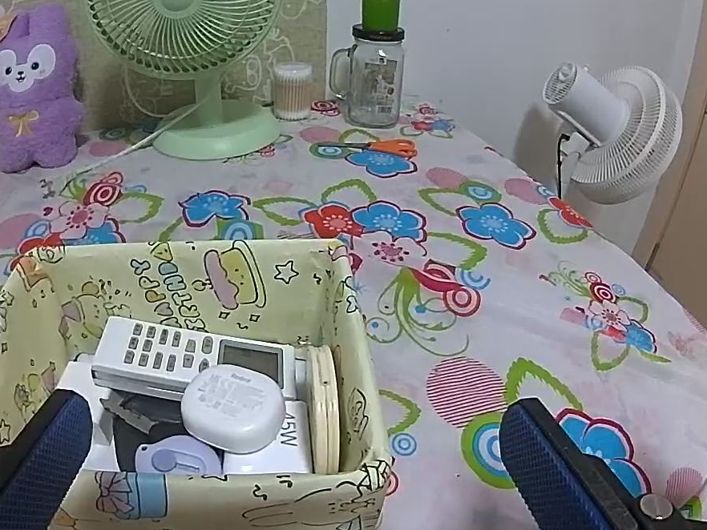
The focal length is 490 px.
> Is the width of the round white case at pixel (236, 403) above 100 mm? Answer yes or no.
No
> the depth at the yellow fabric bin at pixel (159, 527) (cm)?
17.1 cm
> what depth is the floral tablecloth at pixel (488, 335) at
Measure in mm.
350 mm
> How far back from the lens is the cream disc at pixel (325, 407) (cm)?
21.3 cm
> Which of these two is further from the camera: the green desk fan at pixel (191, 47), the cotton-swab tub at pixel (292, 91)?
The cotton-swab tub
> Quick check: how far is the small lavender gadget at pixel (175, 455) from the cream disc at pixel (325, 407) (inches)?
3.3 in
